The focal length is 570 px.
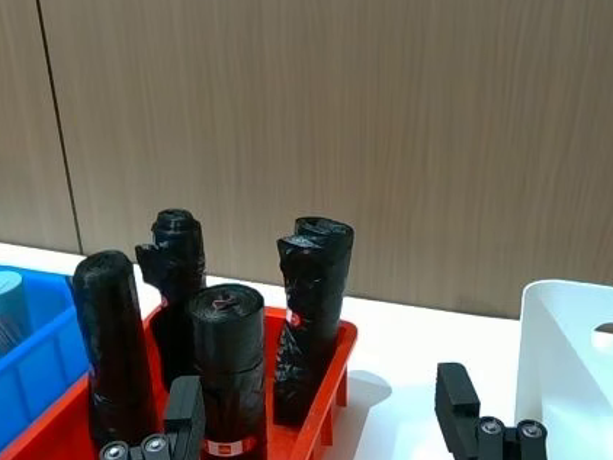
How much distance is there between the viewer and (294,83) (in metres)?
0.587

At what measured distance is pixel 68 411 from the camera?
1.289ft

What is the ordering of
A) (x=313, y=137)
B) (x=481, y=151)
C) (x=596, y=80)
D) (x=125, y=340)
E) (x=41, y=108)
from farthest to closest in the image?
(x=41, y=108)
(x=313, y=137)
(x=481, y=151)
(x=596, y=80)
(x=125, y=340)

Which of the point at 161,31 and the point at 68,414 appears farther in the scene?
the point at 161,31

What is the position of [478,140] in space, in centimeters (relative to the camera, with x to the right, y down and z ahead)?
(16.7, -8.8, 55.2)

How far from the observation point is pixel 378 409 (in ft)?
1.607

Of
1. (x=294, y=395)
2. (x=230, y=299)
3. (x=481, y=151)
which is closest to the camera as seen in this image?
(x=230, y=299)

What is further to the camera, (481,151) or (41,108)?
(41,108)

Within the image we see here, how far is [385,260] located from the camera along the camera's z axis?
63.5 centimetres

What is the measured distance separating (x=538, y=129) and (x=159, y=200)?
434 mm

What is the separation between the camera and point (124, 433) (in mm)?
401

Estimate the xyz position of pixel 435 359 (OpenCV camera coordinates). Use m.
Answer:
(0.124, 0.124, 0.556)

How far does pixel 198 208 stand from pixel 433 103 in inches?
11.84

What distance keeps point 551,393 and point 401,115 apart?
0.287m

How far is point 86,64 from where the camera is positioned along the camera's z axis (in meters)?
0.656

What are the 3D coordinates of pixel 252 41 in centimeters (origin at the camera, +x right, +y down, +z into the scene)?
(-5.6, -19.5, 58.4)

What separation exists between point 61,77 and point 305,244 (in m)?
0.429

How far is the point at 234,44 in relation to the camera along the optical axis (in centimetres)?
59.2

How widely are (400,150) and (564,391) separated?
266 mm

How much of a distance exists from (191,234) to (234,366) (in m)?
0.155

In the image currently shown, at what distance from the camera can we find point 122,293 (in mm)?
372

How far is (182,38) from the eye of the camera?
1.992 ft

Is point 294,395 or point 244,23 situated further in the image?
point 244,23
